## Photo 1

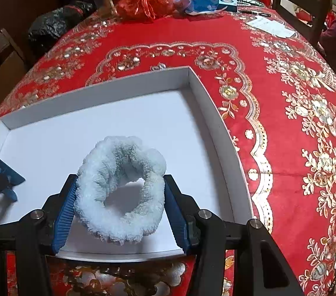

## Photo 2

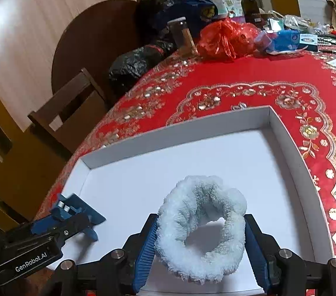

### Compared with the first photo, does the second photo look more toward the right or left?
Left.

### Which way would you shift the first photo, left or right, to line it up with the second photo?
Right.

